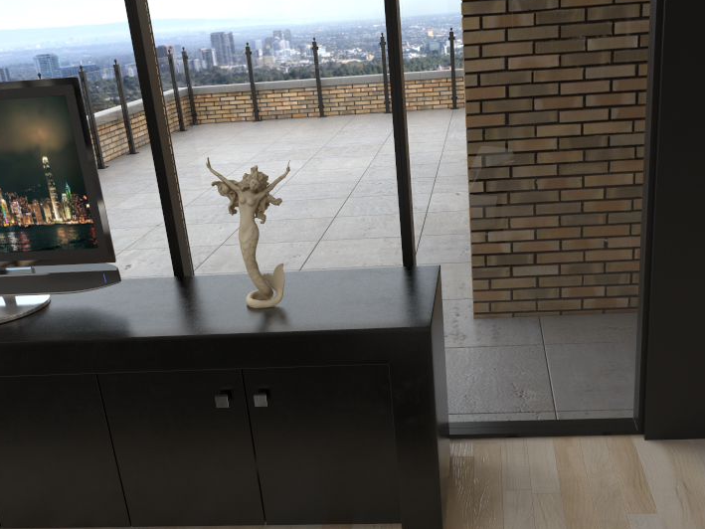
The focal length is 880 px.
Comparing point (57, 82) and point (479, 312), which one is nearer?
point (57, 82)

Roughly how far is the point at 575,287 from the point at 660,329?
0.34 metres

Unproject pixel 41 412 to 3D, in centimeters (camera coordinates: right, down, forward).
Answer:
(-99, 47, 282)

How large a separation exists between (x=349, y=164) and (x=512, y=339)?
2.89ft

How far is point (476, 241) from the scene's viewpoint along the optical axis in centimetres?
319

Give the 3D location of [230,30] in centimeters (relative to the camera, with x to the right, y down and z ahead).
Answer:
(-41, -78, 311)

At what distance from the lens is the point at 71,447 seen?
2.85 metres

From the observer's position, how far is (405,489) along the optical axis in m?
2.63

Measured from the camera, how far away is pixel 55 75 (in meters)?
3.24

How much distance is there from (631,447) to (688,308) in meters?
0.56

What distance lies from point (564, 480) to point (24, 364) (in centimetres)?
181

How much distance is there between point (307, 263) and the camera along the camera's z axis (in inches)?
130

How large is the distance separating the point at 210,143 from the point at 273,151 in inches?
9.0

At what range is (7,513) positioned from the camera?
296 centimetres

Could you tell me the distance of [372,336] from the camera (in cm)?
250

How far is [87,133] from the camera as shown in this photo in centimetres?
277

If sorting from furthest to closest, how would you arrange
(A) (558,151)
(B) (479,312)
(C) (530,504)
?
(B) (479,312) → (A) (558,151) → (C) (530,504)

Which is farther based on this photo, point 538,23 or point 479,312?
point 479,312

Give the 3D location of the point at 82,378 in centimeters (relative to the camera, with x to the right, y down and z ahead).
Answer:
(-84, 36, 277)

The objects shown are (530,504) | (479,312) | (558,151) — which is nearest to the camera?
(530,504)

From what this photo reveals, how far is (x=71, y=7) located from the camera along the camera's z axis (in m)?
3.17

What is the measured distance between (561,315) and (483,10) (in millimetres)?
1091

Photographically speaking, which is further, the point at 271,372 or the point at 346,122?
the point at 346,122
